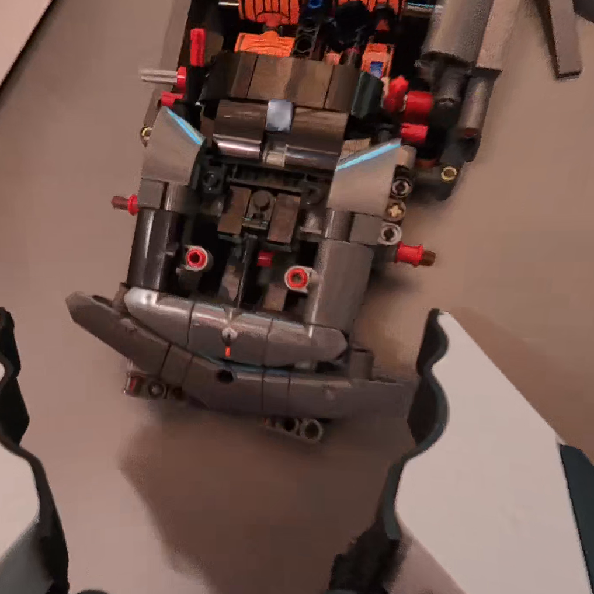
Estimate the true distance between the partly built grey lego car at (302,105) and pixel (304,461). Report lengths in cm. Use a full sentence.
The actual distance between the partly built grey lego car at (302,105) and pixel (304,461) is close to 12 centimetres.
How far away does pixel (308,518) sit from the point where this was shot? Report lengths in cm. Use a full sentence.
Pixel (308,518) appears at a camera distance of 16 centimetres.
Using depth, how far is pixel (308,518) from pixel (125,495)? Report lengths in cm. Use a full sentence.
Measured in 3D, the distance from pixel (308,518) to pixel (125,495) is 7 centimetres.
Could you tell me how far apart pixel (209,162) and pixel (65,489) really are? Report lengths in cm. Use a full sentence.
The segment joining pixel (209,162) and pixel (65,489) has a length of 13 centimetres.
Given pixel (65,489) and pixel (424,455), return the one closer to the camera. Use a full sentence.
Of pixel (65,489) and pixel (424,455), nearest the camera position is pixel (424,455).
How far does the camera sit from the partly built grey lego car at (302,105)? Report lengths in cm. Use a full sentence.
From the viewpoint of this photo, the partly built grey lego car at (302,105) is 15 centimetres away.
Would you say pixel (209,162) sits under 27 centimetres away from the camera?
yes
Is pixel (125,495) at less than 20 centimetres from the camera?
yes
